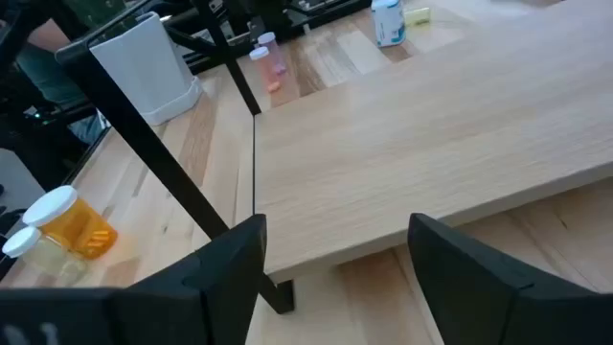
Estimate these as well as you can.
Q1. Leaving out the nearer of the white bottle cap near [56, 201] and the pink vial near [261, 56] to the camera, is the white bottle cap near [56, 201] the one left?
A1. no

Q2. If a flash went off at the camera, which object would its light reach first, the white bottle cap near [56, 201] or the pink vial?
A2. the white bottle cap

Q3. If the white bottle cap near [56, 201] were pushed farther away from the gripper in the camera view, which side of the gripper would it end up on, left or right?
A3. left

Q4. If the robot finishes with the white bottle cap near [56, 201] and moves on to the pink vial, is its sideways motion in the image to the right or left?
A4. right

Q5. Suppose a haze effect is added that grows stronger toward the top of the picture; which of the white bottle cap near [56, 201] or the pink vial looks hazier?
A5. the pink vial

